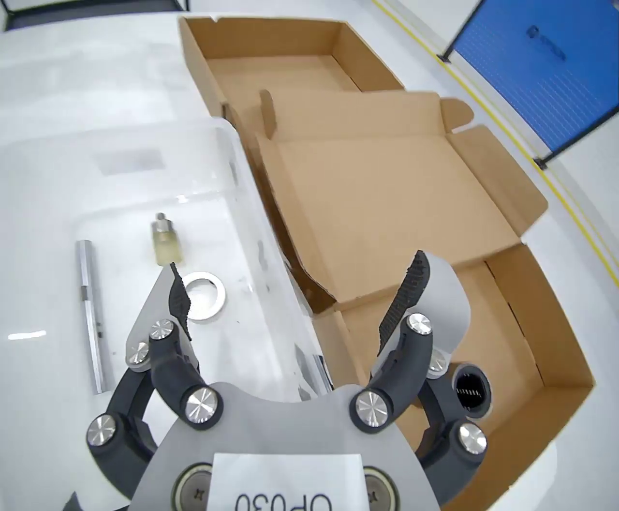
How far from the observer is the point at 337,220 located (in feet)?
0.845

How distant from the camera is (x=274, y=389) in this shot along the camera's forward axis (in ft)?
0.760

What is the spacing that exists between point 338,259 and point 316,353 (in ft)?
0.324

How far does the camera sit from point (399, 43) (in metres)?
2.112

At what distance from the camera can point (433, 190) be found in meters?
0.316

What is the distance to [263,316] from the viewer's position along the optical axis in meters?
0.255

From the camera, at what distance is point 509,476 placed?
7.86 inches

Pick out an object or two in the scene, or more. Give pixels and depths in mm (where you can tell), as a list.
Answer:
- ring (206, 296)
- dark cylinder (471, 390): 217 mm
- rod (89, 314): 220 mm
- fitting (165, 242): 249 mm

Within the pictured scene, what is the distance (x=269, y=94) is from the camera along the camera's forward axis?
0.251 metres

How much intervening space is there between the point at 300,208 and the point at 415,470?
0.226 metres

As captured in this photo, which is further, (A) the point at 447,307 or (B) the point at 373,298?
(B) the point at 373,298

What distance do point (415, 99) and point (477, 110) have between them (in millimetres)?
2446

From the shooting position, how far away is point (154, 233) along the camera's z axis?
0.823 ft

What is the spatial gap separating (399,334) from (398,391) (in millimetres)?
19

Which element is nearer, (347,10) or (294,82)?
(294,82)

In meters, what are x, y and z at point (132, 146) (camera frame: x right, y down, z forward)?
(-0.156, -0.096, 0.211)

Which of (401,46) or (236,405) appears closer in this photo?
(236,405)

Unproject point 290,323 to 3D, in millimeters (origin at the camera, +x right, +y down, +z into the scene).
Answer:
(-9, 65, 201)
